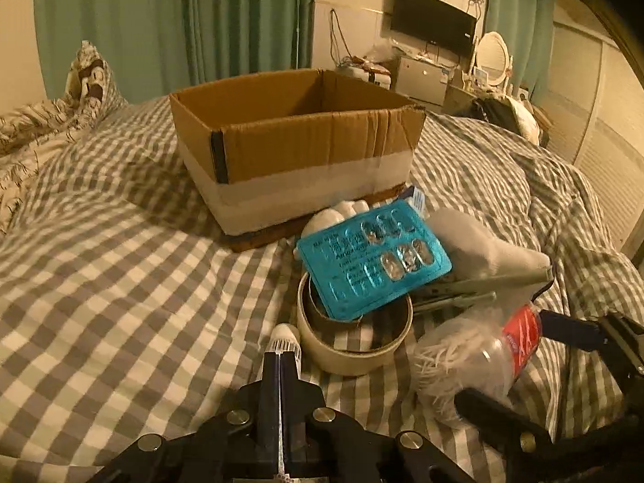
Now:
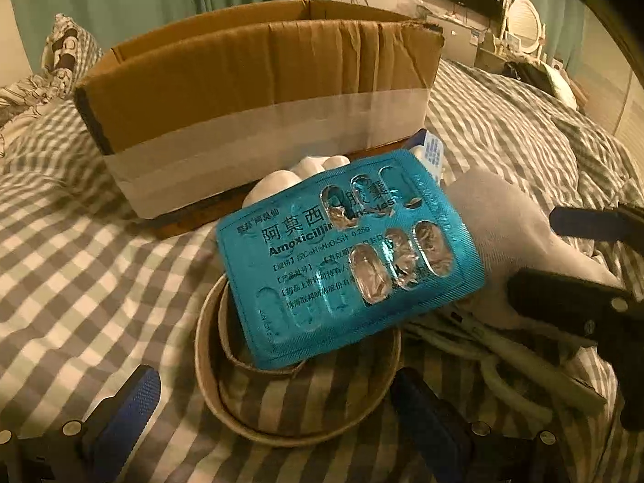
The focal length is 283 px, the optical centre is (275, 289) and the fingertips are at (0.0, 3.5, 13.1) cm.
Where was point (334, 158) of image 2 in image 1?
[358, 202]
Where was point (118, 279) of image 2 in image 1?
[216, 277]
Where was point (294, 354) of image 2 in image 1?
[357, 311]
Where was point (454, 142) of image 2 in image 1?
[429, 189]
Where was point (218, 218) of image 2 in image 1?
[277, 239]
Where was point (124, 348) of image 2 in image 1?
[230, 324]
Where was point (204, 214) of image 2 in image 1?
[269, 236]
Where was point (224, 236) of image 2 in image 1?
[304, 249]
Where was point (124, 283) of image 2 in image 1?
[220, 280]
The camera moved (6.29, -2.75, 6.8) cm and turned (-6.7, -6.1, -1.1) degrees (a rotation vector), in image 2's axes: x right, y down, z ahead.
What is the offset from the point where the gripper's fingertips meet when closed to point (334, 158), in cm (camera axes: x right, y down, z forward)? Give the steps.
Match in image 1: (358, 202)
Lens distortion: noticeable, but triangulation still works here
Corrected for the turn = (358, 202) rotated by (6.7, 6.1, 1.1) degrees = (399, 162)
Parallax in x = 399 − 334 = 65 px
Pixels from centre = 399 − 275 = 124 px
Depth = (focal length × move right − pixels from centre × move ahead) / parallax = (283 × 6.29 − 124 × 6.8) / 65 = (1780.07 − 843.2) / 65 = 936.87 / 65 = 14.4 cm
Right of the camera ≈ 3.3 cm
Down from the camera ≈ -7.3 cm
Offset = (right, down, depth) − fingertips = (3.3, -7.3, 14.4) − (0.0, 3.5, 13.1) = (3.3, -10.8, 1.3) cm
Would the fingertips close on that exact spot? no
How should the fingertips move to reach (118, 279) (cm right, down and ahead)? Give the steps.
Match in image 1: (216, 277)
Lens distortion: too large to triangulate
Depth ≈ 13.5 cm
Right of the camera ≈ -8.4 cm
Down from the camera ≈ -0.5 cm
Offset = (right, down, depth) − fingertips = (-8.4, -0.5, 13.5) − (0.0, 3.5, 13.1) = (-8.4, -4.0, 0.4) cm
Would the fingertips close on that exact spot? no
